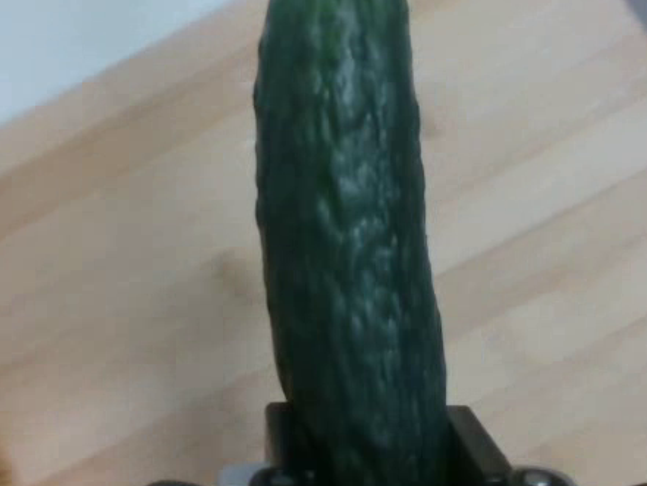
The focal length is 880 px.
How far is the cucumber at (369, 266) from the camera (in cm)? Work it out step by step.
Actual span ≈ 3.1 cm
Edge pixels: (264, 277), (429, 260)
Span in pixels = √((429 − 264)² + (277 − 260)²) = 166 px
Distance = focal length × actual span / span in pixels = 880 × 3.1 / 166 = 16.4 cm
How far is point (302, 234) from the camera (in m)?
0.159
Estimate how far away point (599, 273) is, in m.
0.339
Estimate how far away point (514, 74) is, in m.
0.354
